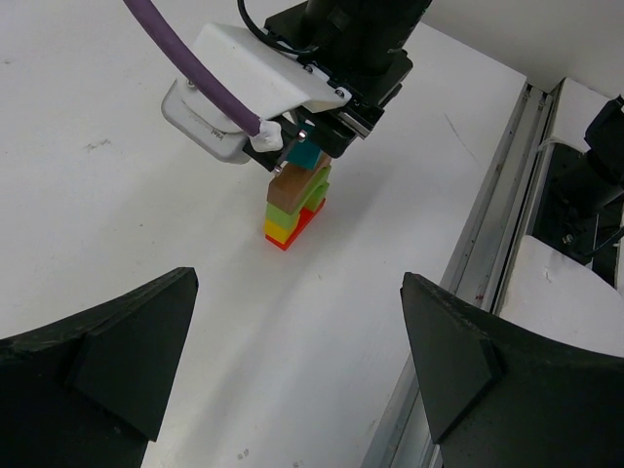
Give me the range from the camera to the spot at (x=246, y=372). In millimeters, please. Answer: Estimated at 316 millimeters.
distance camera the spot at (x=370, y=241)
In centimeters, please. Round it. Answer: It's 41 centimeters away.
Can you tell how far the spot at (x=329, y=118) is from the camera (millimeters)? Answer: It's about 204 millimeters away.
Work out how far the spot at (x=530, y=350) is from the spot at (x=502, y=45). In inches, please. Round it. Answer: About 30 inches, straight-line.
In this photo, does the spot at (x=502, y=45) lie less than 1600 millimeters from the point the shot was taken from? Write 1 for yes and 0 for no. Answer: 1
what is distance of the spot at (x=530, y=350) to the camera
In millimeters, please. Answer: 72 millimeters from the camera.
